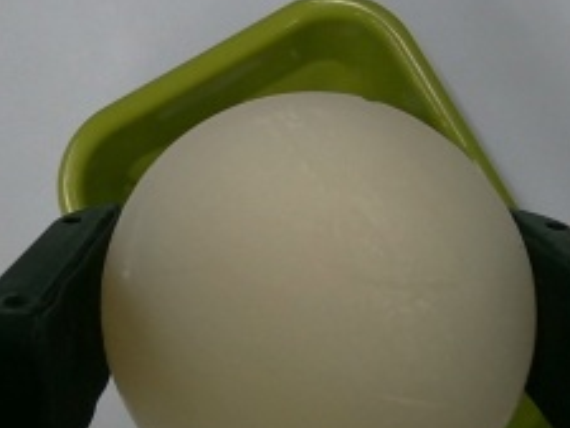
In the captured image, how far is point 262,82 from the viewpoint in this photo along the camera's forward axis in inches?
5.70

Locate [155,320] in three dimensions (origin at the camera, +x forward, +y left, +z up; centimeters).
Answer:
(7.3, 1.7, -1.4)

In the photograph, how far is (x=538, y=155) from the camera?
16.4 cm

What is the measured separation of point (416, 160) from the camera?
0.247 ft

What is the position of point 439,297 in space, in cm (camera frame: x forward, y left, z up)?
(7.1, -1.9, -1.1)

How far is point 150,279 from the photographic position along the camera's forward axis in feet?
0.244

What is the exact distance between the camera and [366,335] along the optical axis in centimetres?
6.9

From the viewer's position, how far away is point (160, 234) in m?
0.075

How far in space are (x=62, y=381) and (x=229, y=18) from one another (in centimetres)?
12.7

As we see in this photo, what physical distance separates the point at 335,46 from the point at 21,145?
9.8 cm

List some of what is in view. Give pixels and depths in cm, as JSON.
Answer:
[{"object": "cream ball", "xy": [320, 300], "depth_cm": 7.0}, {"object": "green tray", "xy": [272, 51], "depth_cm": 13.4}]

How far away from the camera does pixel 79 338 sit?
0.072 m

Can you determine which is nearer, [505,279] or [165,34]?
[505,279]

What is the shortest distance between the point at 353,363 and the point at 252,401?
0.045 ft

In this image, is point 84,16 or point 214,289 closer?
point 214,289

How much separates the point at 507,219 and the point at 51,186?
13.0 centimetres

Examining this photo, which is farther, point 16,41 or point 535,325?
point 16,41

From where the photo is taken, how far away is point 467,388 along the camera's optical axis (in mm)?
72
